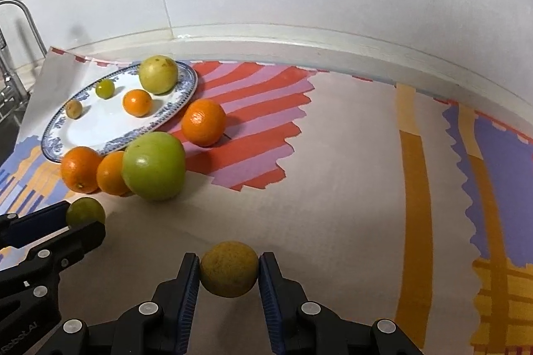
Can I get the width of the yellow-green fruit at (228, 269)?
Answer:
~1.0 inches
Which is further off, the plate or the yellow-green fruit at (228, 269)?
Answer:
the plate
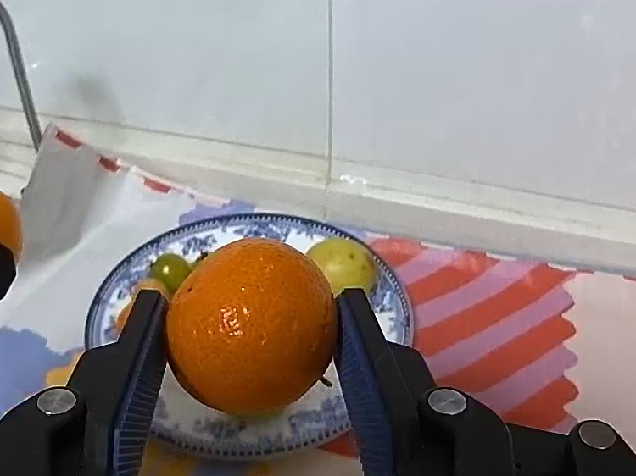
Can I get the width of the small orange at (253, 314)?
Answer:
~1.4 inches
Which is further off, the plate at (315, 417) or the green fruit at (348, 265)?
Answer:
the green fruit
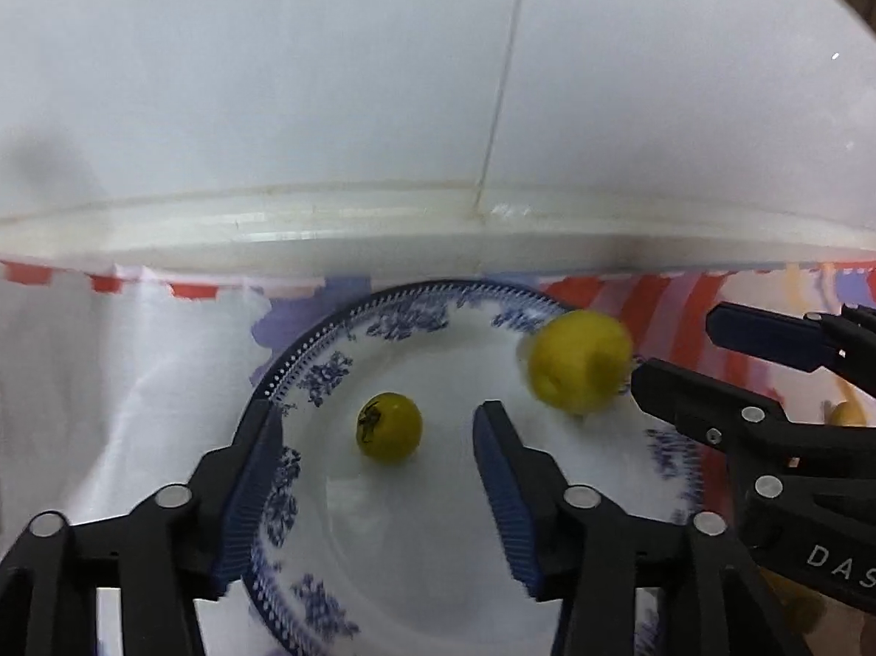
Can I get the width of the yellow fruit at (388, 421)?
Answer:
~1.0 inches
